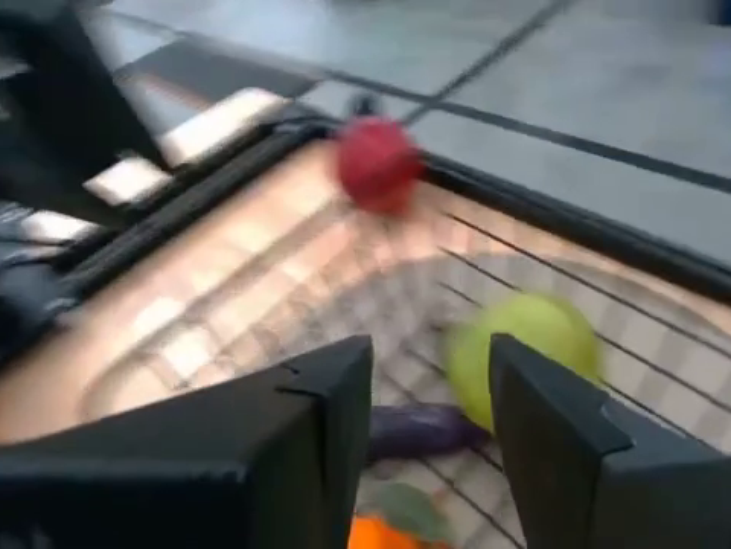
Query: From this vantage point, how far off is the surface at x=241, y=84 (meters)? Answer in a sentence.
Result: In this image, the depth of the surface at x=241, y=84 is roughly 2.455 meters.
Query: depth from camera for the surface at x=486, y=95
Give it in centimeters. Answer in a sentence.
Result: The range from the camera to the surface at x=486, y=95 is 205.3 centimeters.
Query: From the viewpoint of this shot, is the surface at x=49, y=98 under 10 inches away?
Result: Yes.
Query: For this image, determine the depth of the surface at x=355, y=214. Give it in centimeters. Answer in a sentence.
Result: The surface at x=355, y=214 sits 46.6 centimeters from the camera.
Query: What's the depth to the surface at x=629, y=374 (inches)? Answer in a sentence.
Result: The estimated depth of the surface at x=629, y=374 from the camera is 11.5 inches.
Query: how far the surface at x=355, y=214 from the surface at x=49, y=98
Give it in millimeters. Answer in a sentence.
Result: From the surface at x=355, y=214 to the surface at x=49, y=98 it is 305 millimeters.
